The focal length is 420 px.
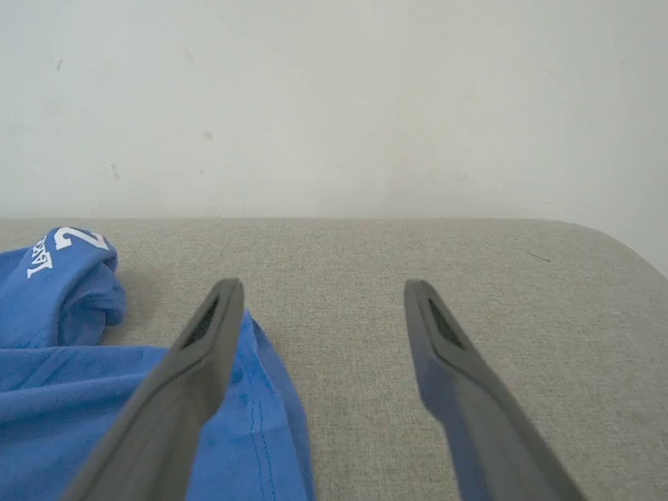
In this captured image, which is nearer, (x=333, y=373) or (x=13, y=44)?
(x=333, y=373)

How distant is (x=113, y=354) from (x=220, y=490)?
88 mm

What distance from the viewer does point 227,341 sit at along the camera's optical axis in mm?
89

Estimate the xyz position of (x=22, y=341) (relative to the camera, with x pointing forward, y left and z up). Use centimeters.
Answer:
(22.2, 16.9, -4.9)

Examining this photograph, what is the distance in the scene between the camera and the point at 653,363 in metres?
0.273

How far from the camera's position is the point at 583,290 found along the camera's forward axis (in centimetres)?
33.6

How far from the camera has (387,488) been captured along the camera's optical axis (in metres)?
0.194

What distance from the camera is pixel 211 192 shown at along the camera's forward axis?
0.540 meters

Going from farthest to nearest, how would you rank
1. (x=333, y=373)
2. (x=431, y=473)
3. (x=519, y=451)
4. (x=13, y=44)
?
(x=13, y=44), (x=333, y=373), (x=431, y=473), (x=519, y=451)

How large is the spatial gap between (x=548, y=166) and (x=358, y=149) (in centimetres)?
24.2

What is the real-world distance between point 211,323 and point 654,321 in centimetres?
34.4

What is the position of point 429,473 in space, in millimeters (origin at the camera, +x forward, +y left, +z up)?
(201, -44, -105)

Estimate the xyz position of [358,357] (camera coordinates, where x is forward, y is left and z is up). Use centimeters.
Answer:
(25.6, -1.4, -6.5)

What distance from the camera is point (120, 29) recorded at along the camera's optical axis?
42.5cm

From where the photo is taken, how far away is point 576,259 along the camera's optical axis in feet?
1.245

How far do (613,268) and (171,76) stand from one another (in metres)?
0.479

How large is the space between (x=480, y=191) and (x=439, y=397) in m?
0.510

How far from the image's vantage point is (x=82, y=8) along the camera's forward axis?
16.23 inches

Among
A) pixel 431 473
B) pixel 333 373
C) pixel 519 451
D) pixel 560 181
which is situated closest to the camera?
pixel 519 451

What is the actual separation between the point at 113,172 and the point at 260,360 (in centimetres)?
41.1

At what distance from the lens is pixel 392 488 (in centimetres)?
19.4

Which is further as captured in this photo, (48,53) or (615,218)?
(615,218)

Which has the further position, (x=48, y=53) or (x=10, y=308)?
(x=48, y=53)
